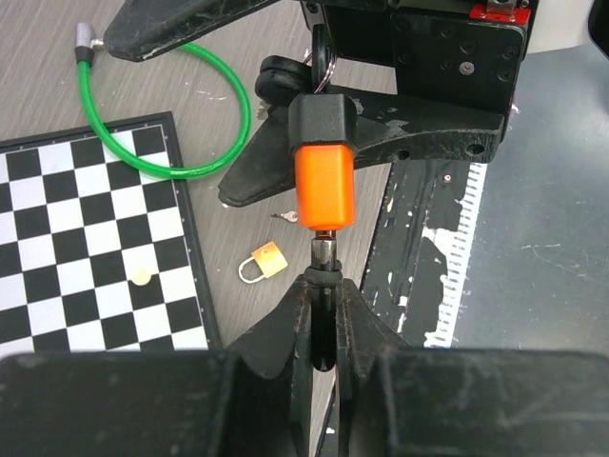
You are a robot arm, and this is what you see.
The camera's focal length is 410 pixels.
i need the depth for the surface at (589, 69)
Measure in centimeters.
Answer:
The camera is 59.8 centimeters from the surface at (589, 69).
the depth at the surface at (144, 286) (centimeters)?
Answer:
About 48.0 centimeters from the camera.
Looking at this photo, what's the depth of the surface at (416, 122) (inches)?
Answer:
Approximately 6.8 inches.
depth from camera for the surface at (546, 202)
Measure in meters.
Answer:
0.553 meters from the camera.
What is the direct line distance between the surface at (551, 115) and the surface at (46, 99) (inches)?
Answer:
It's about 27.1 inches.
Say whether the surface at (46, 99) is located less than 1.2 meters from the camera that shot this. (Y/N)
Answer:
Y
